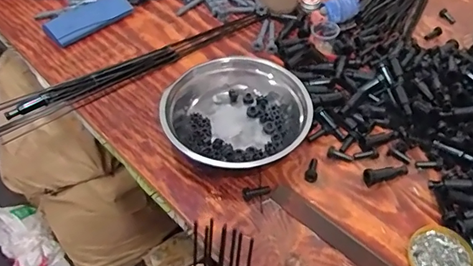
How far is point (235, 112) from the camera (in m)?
0.630
